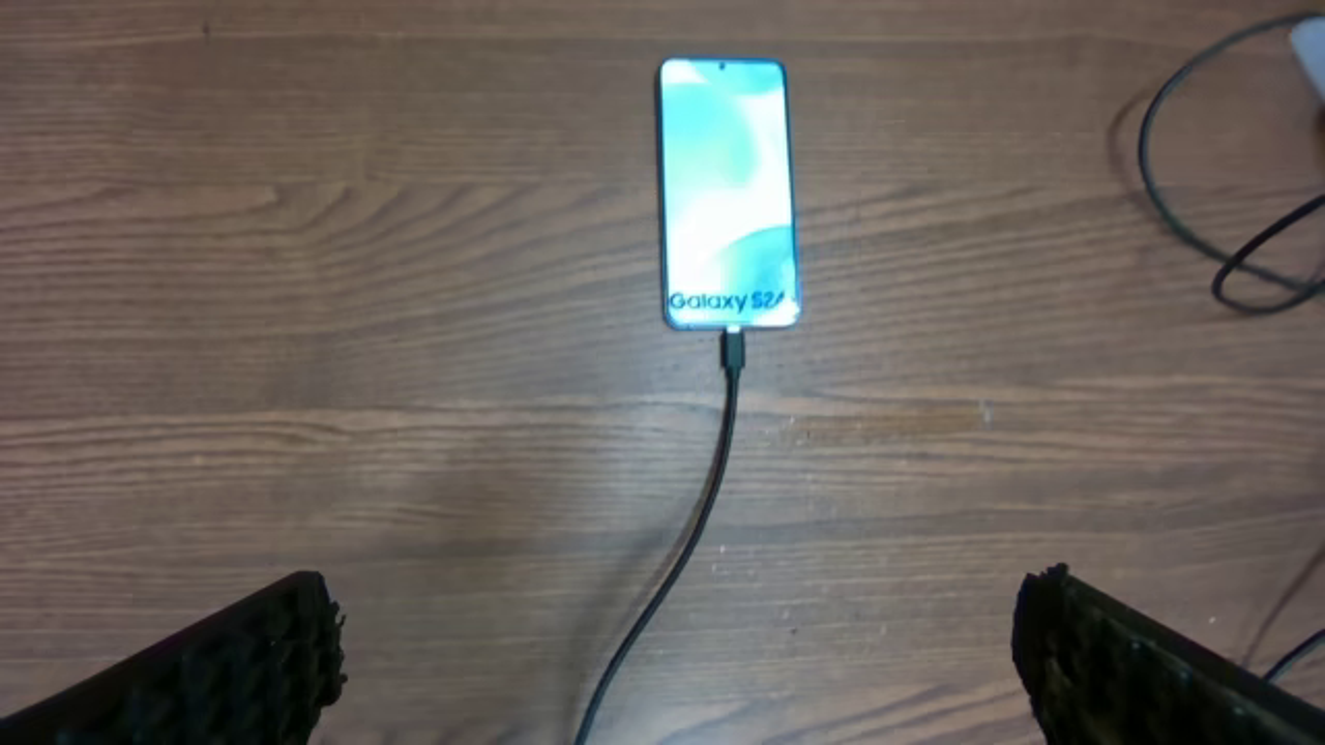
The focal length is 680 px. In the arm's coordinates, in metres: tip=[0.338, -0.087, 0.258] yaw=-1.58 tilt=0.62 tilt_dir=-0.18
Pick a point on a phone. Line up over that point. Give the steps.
Phone: pixel (725, 131)
Spot straight below the gripper: (602, 514)
Offset right in the picture ≈ 0.066 m
Offset up in the picture ≈ 0.216 m
Picture right, in the arm's axes = (cos(yaw), sin(yaw)) = (cos(-1.58), sin(-1.58)) = (-0.009, -1.000)
Picture up, in the arm's axes = (-sin(yaw), cos(yaw)) = (1.000, -0.009)
Move = offset right × picture right + offset up × picture up = 0.066 × (-0.009, -1.000) + 0.216 × (1.000, -0.009) = (0.215, -0.068) m
Target = tip + move = (0.338, -0.087) + (0.215, -0.068) = (0.553, -0.155) m
Distance to move = √(0.215² + (-0.068)²) = 0.225 m
Lined up already (within 0.02 m)? 0.225 ≥ 0.02, so no
